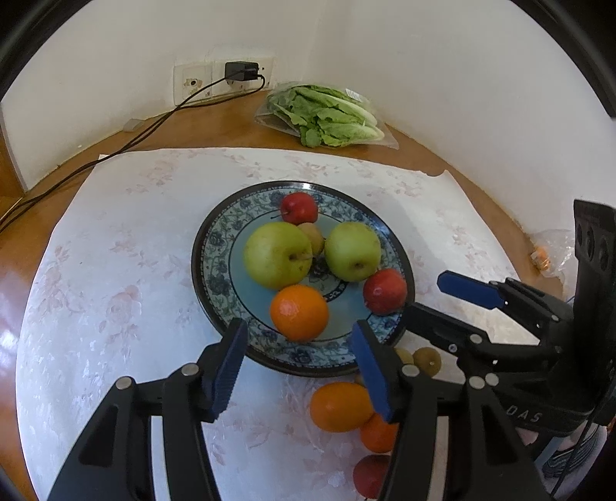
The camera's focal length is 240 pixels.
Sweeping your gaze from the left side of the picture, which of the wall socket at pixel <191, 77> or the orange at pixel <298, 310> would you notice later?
the orange

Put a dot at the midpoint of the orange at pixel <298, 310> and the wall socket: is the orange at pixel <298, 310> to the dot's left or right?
right

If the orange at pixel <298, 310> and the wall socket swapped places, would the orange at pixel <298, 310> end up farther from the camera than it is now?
yes

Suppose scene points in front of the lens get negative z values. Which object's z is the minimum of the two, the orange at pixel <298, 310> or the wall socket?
the wall socket

